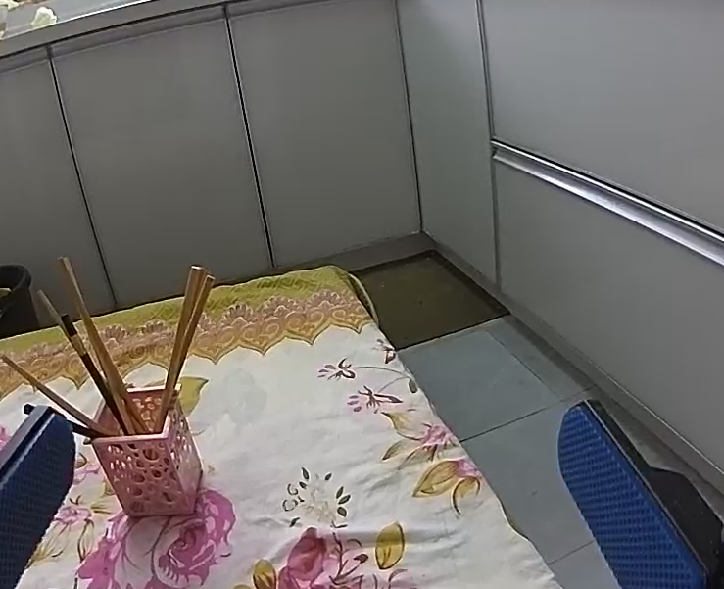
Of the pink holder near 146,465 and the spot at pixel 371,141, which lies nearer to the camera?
Between the spot at pixel 371,141 and the pink holder near 146,465, the nearer to the camera turns out to be the pink holder near 146,465.
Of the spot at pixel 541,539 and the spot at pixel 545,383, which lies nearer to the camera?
Between the spot at pixel 545,383 and the spot at pixel 541,539, the nearer to the camera turns out to be the spot at pixel 541,539.
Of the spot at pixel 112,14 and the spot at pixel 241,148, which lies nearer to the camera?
Between the spot at pixel 241,148 and the spot at pixel 112,14, the nearer to the camera turns out to be the spot at pixel 112,14.
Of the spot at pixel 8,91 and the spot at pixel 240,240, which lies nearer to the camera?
Between the spot at pixel 240,240 and the spot at pixel 8,91, the nearer to the camera turns out to be the spot at pixel 8,91.
